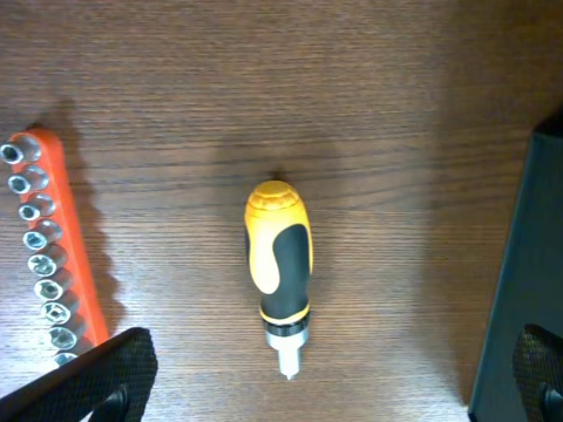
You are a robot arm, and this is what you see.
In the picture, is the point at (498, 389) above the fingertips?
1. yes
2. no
2. no
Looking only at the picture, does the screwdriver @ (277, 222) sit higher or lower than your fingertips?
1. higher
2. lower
1. higher
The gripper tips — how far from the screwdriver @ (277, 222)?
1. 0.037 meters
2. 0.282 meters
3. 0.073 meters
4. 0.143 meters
3. 0.073 meters
